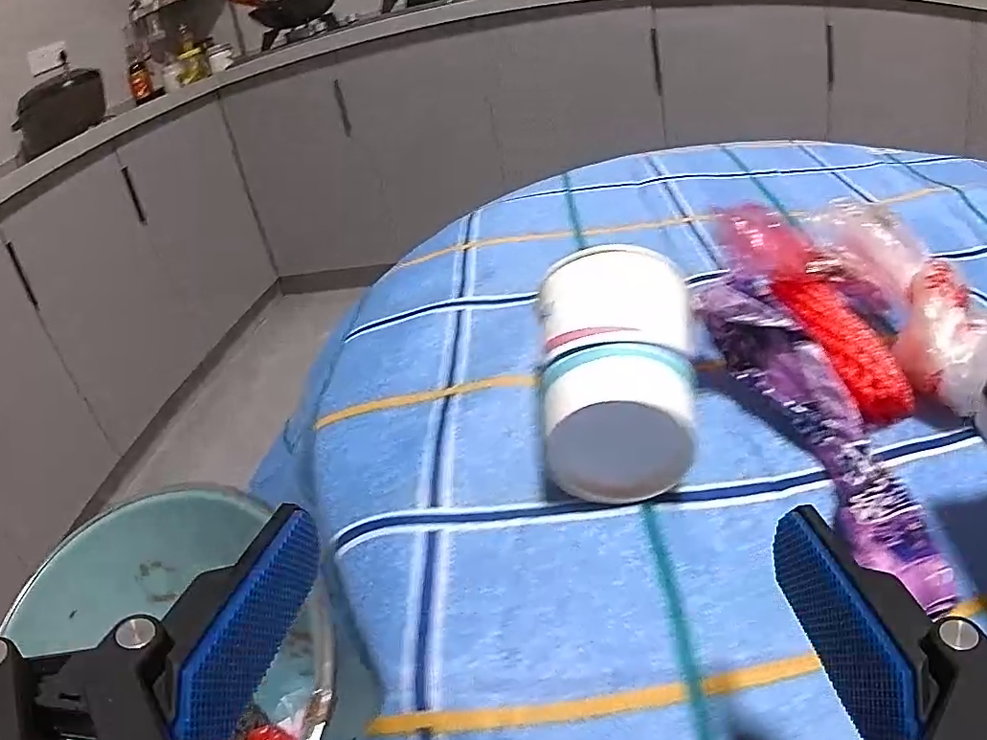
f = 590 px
### Leave the rightmost of the two items and take the other. Which one gets taken, the cup or the purple wrapper?
the cup

### If a spotlight sweeping sideways lit the purple wrapper first and then the cup, which way was it moving, left or right?
left

